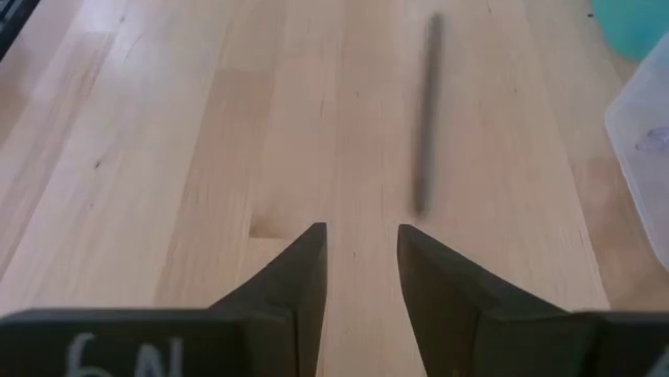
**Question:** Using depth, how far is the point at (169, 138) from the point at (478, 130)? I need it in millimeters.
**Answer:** About 205 mm, straight-line.

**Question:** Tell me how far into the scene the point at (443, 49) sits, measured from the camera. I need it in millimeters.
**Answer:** Its depth is about 250 mm.

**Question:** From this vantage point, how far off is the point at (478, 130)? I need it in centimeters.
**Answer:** It's 21.8 cm away.

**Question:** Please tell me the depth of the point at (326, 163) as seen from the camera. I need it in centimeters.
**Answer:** Roughly 21.5 cm from the viewpoint.

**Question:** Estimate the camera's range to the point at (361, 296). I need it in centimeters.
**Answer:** That's 17.6 cm.

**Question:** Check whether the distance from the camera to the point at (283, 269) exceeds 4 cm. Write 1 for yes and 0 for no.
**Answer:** 1

